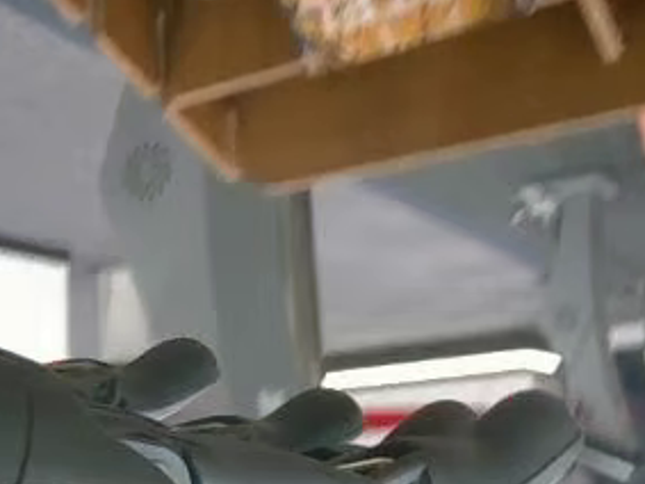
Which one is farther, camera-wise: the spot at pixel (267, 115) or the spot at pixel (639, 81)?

the spot at pixel (267, 115)

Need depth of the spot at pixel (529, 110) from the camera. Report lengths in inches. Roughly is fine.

9 inches

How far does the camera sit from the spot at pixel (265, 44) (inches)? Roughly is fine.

9 inches

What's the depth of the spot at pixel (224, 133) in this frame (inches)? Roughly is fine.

10 inches

